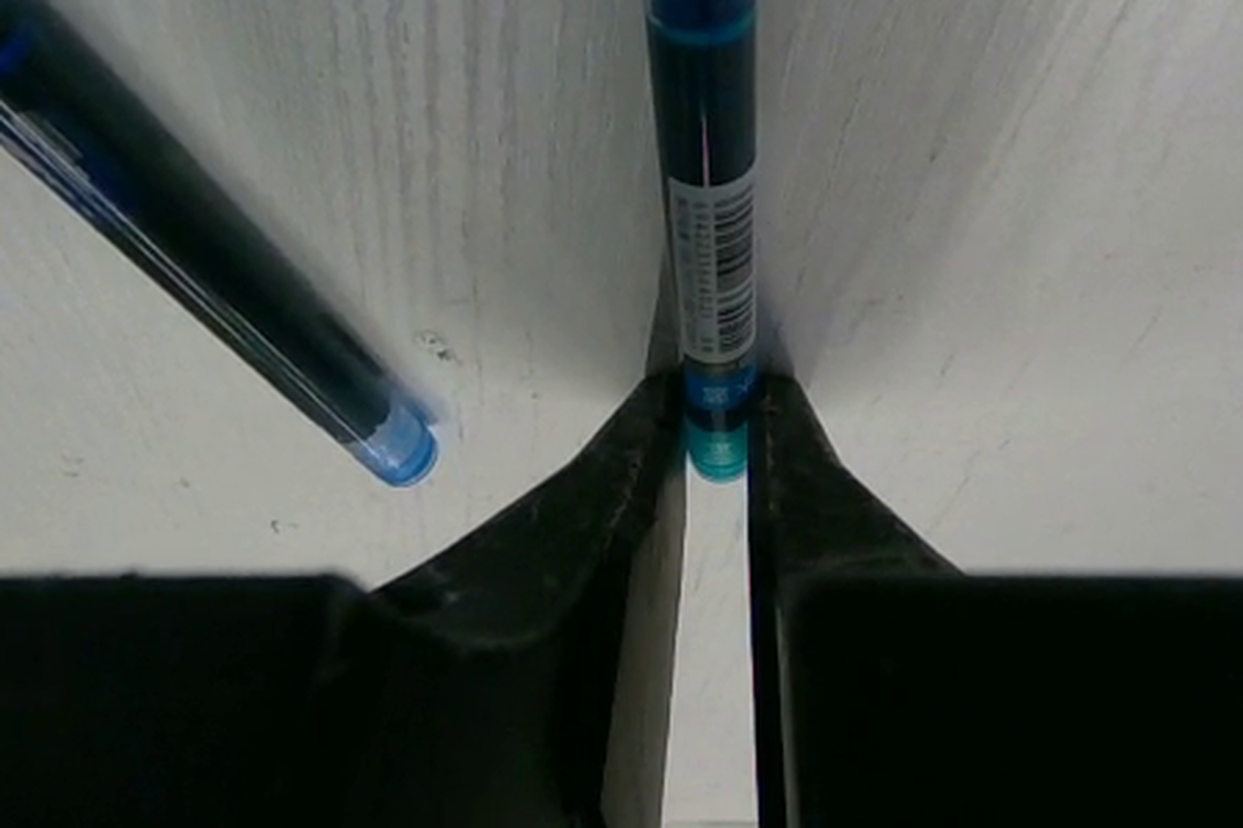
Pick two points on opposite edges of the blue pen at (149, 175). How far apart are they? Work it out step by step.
Actual size ≈ 1.1 cm
Endpoints: (94, 227), (179, 147)
Apparent size = √((179 − 94)² + (227 − 147)²) = 117 px
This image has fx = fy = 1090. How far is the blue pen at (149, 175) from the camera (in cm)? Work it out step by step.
Depth = focal length × actual size ÷ apparent size = 1090 × 1.1 ÷ 117 = 10.2 cm
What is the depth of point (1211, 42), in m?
0.101
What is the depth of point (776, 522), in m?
0.093
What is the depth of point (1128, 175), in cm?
11.5
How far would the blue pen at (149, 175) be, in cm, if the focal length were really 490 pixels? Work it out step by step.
Depth = focal length × actual size ÷ apparent size = 490 × 1.1 ÷ 117 = 4.6 cm
